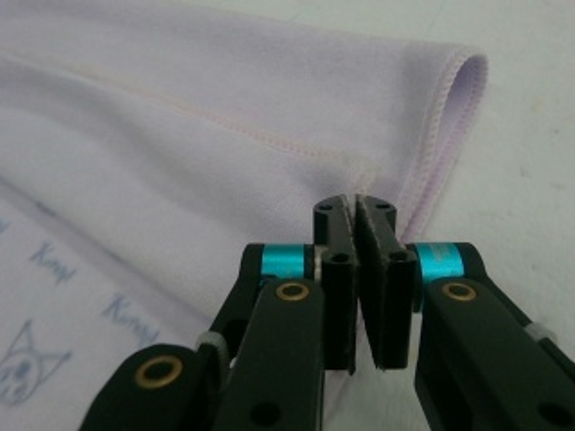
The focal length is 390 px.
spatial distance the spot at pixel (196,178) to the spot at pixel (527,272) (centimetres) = 12.0
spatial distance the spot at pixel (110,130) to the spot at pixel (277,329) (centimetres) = 16.0
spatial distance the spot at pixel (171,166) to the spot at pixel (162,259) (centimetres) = 4.4
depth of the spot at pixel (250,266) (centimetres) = 8.3
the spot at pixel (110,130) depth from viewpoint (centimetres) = 18.7
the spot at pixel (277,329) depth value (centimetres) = 6.1
